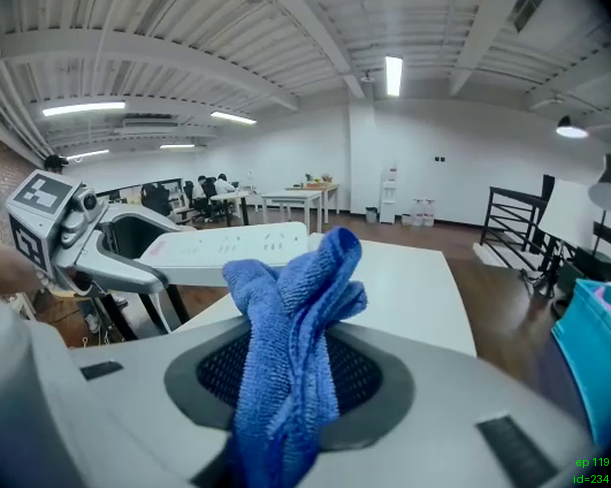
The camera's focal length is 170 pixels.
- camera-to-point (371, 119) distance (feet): 9.9
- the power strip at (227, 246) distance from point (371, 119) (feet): 13.6
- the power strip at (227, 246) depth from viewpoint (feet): 0.5
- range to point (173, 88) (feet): 6.3
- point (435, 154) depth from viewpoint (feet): 9.3
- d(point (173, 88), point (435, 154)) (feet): 17.3
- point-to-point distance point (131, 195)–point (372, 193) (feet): 23.3
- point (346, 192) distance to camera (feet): 13.3
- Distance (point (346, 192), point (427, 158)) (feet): 6.3
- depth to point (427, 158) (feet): 9.6
